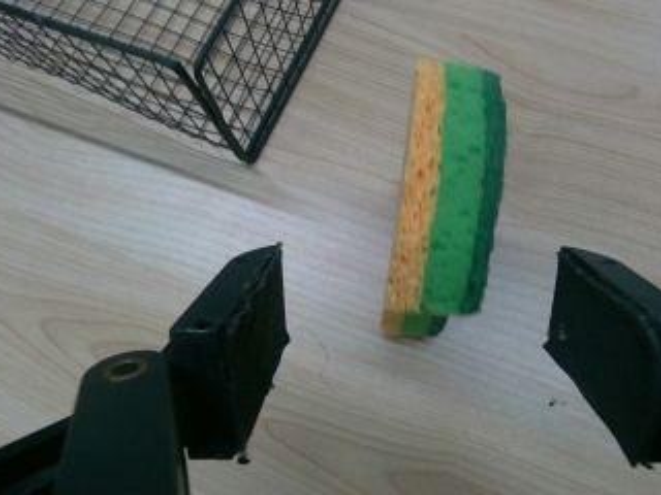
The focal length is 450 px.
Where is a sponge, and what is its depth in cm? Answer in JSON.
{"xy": [455, 163], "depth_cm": 11.9}
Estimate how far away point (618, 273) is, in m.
0.086
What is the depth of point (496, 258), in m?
0.214
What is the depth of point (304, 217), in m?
0.222
